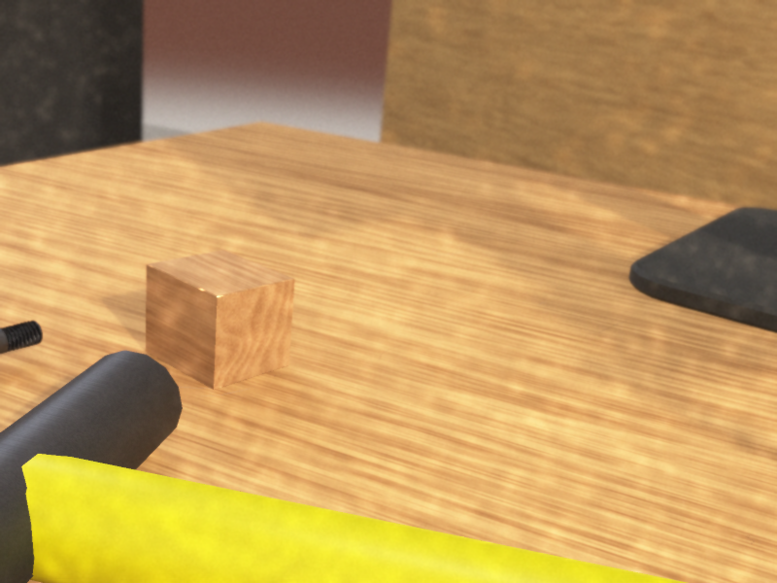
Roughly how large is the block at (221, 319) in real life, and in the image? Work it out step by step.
True size ≈ 4.7 cm
Edges: (146, 319), (291, 319)
Apparent size = 291 - 146 = 145 px
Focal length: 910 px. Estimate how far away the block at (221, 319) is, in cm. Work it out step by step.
Distance from the camera = focal length × true size / apparent size = 910 × 4.7 / 145 = 29.5 cm
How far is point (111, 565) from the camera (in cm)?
17.0
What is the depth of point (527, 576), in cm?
16.2
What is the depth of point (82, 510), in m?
0.172
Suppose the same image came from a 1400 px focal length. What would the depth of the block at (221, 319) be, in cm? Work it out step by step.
Distance from the camera = focal length × true size / apparent size = 1400 × 4.7 / 145 = 45.4 cm
